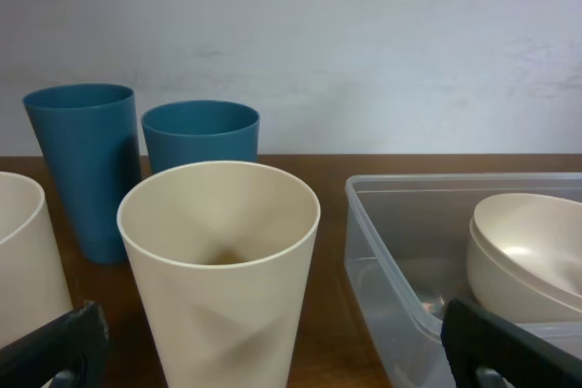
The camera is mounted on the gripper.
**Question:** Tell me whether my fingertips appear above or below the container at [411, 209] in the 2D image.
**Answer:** Below

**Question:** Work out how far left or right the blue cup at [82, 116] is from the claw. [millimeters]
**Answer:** 158 mm to the left

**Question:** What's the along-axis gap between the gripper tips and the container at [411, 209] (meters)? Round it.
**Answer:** Approx. 0.24 m

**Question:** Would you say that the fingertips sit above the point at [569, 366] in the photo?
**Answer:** Yes

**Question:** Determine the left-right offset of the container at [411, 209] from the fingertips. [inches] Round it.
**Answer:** 5 in to the right

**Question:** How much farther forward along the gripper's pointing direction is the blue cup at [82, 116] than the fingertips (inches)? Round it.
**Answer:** Approx. 8 in

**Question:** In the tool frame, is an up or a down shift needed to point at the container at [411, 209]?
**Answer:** Down

